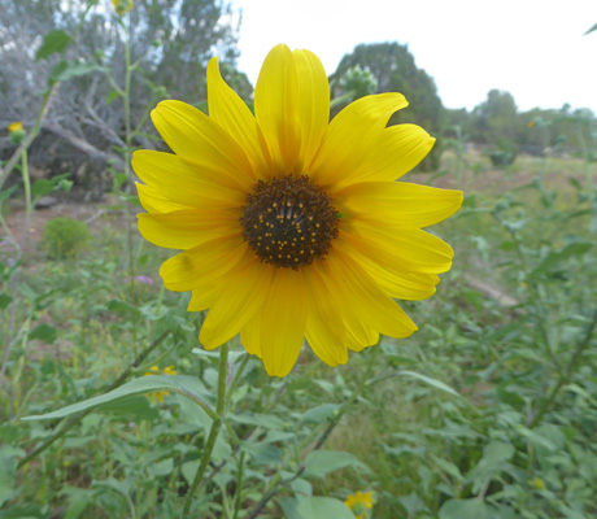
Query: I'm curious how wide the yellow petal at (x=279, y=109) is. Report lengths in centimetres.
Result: Somewhere near 1.2 cm.
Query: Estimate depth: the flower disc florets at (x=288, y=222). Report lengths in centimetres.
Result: About 19.0 cm.
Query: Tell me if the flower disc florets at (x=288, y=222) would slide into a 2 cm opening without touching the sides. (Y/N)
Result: N
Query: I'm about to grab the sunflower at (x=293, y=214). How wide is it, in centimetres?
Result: I'd say 9.6 cm.
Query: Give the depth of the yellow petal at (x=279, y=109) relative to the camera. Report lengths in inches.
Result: Estimated at 6.8 in.
